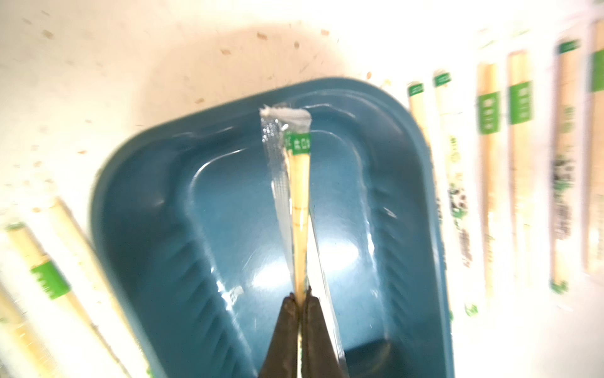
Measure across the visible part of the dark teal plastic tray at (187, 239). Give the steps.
Real span ≈ 16.8 cm
Opposite edges: (99, 256), (438, 223)
Span in pixels = √((438 − 99)² + (256 − 223)²) = 341 px
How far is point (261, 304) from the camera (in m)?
0.176
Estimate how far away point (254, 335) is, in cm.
18.3
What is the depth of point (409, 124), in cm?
9.6
